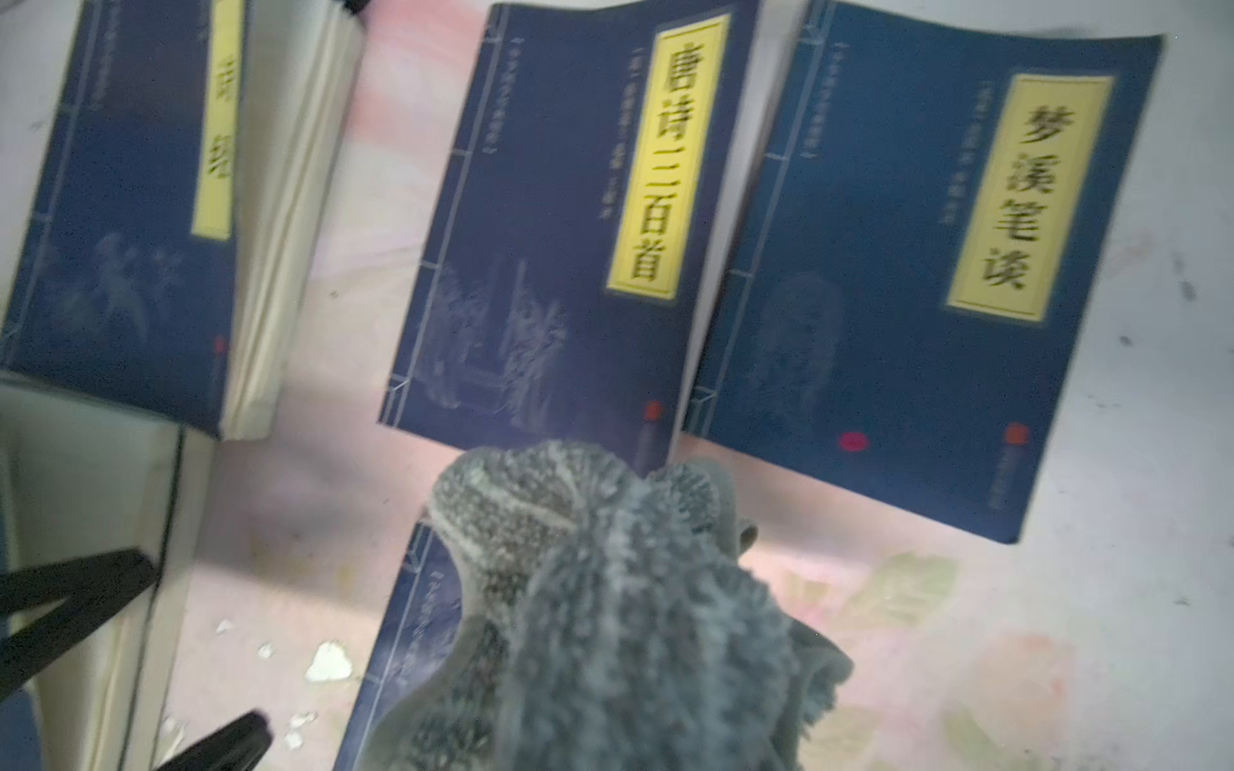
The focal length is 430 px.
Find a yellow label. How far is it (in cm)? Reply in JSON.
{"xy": [1017, 234], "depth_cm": 17.1}
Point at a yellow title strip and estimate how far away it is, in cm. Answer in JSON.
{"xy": [216, 169], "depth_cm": 19.0}
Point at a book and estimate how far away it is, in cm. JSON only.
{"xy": [889, 349], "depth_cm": 17.8}
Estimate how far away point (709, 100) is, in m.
0.17
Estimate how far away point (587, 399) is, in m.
0.19
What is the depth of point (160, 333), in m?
0.20
